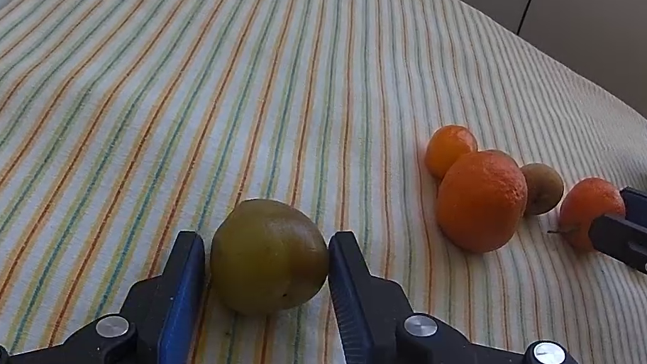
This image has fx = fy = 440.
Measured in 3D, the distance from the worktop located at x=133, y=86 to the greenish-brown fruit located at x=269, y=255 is 9 cm.
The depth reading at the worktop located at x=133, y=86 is 16 cm.
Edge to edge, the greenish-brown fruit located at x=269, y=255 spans 3 cm.
